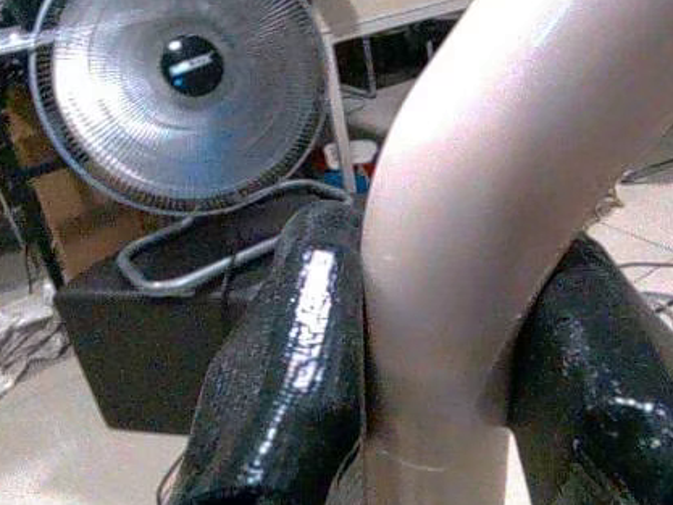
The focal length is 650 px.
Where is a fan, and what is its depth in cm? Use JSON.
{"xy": [176, 76], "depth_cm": 92.5}
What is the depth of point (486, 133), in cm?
6.2
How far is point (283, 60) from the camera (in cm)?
100.4
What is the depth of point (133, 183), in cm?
92.2
